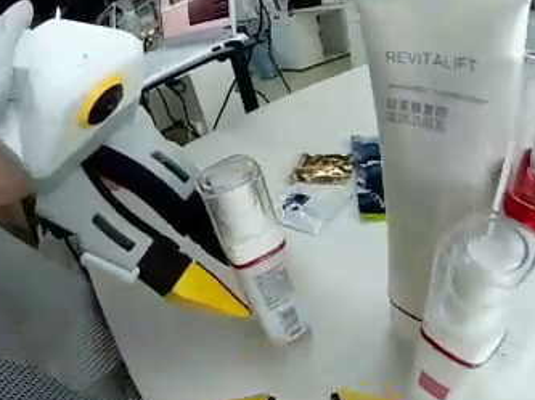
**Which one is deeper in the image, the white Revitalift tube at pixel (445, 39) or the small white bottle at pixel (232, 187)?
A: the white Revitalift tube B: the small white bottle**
B

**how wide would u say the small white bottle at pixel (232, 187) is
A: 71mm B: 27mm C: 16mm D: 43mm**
B

